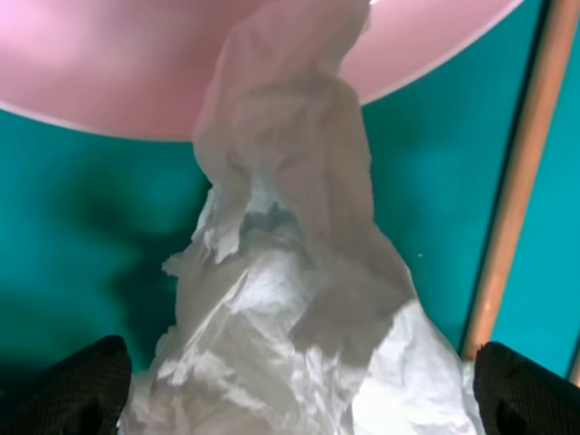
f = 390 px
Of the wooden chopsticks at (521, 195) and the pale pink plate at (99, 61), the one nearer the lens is the pale pink plate.
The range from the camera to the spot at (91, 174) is eleven centimetres.
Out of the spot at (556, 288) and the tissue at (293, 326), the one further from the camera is the spot at (556, 288).
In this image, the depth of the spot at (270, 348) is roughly nine centimetres.
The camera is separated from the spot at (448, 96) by ten centimetres.
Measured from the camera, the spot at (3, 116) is ten centimetres away.
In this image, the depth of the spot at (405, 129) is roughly ten centimetres.
